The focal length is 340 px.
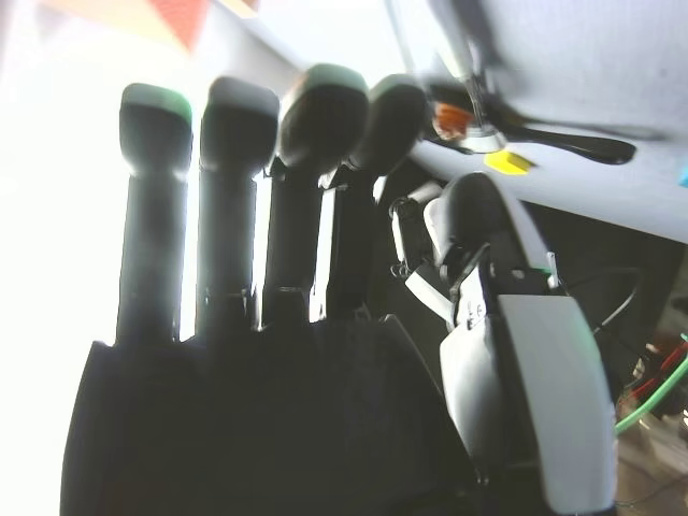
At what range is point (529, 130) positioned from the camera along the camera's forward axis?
1.259 ft

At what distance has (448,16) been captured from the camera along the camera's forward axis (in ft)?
0.809
